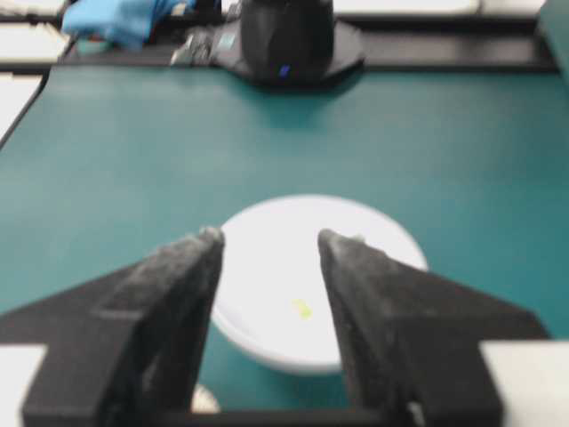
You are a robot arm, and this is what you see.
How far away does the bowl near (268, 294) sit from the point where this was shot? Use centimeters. ~42.8 cm
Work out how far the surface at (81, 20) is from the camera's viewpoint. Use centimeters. ~75.0 cm
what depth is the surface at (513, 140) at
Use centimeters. ~63.5 cm
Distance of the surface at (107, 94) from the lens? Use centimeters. ~70.6 cm
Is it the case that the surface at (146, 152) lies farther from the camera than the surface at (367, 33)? no
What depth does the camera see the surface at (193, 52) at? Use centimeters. ~76.1 cm
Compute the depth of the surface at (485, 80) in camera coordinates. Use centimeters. ~74.7 cm
